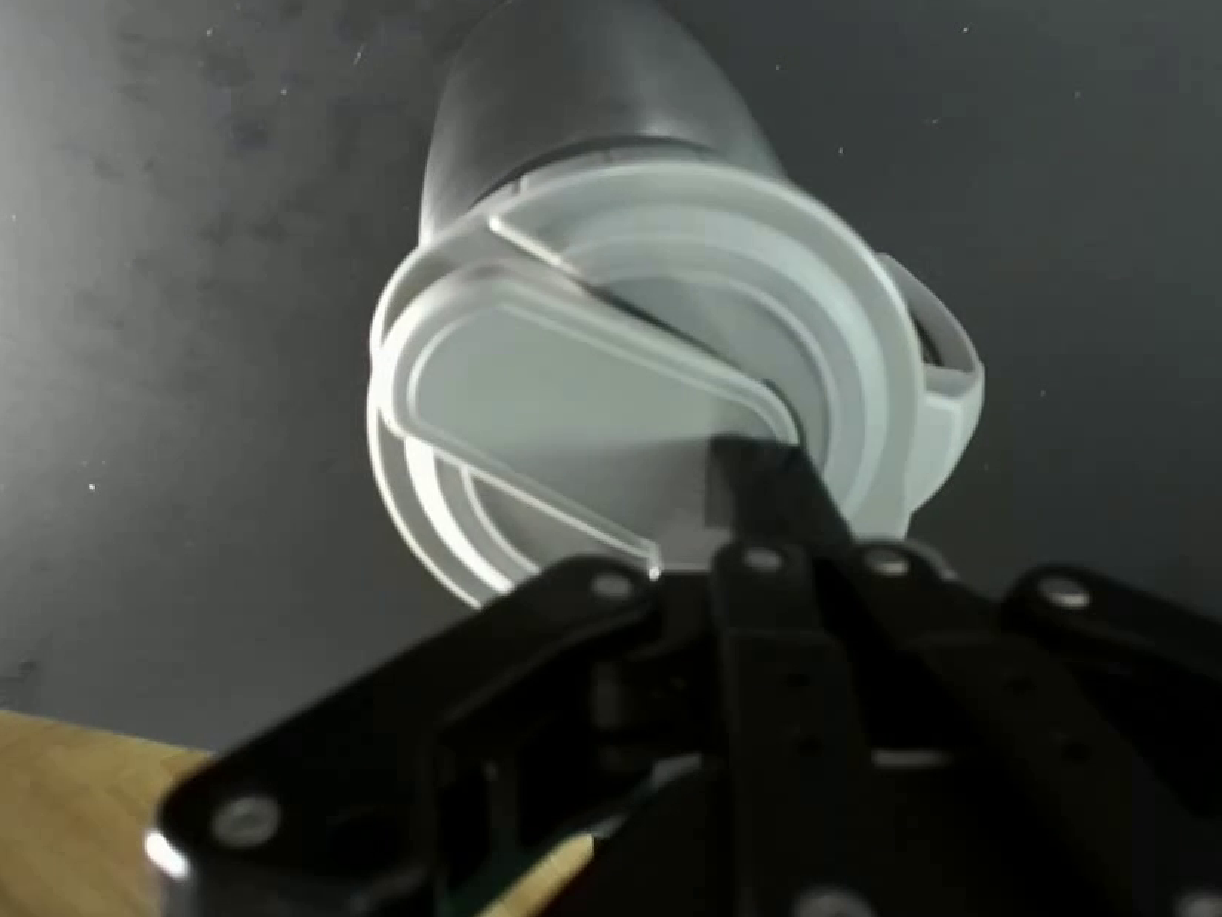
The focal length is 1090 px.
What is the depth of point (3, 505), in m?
0.444
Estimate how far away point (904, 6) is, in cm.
37.1
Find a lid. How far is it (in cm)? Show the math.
Pixel: (652, 310)
Endpoints: (369, 406), (910, 316)
Size in pixels = √((910 − 369)² + (406 − 316)²) = 548 px
Actual size ≈ 8.3 cm
Distance = focal length × actual size ÷ size in pixels = 1090 × 8.3 ÷ 548 = 16.5 cm
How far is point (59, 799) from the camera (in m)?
1.488
